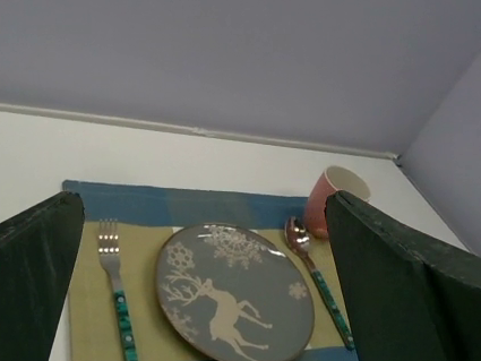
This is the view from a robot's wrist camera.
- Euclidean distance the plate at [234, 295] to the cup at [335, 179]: 25.7 cm
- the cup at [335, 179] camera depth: 69.8 cm
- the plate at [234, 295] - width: 20.8 cm
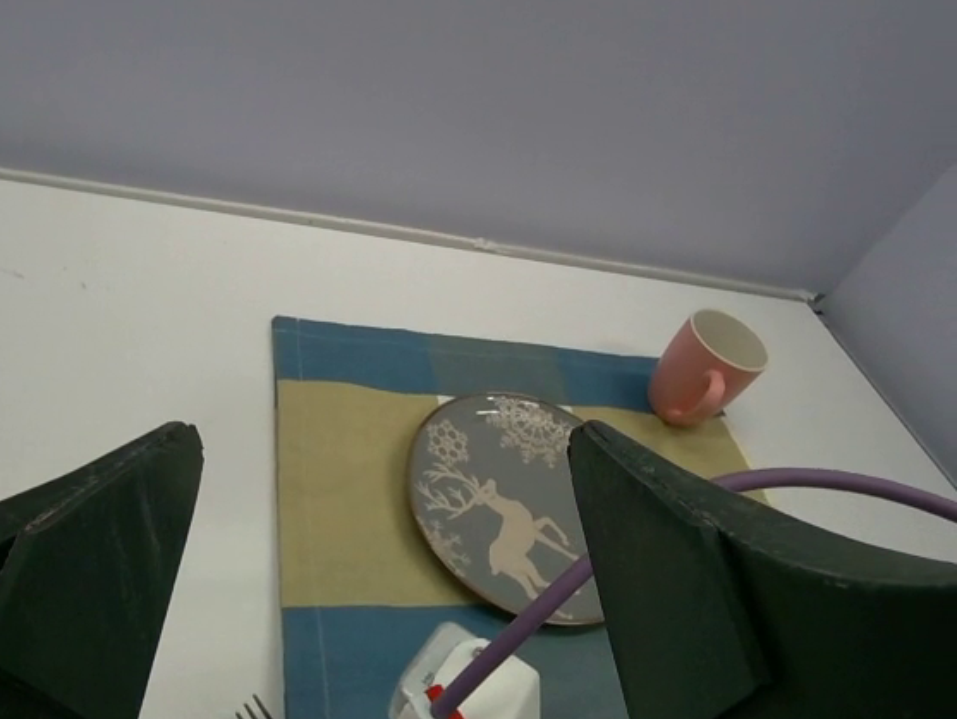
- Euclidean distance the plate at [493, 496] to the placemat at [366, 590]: 13.5 cm
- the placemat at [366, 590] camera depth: 44.9 cm
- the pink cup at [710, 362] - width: 7.6 cm
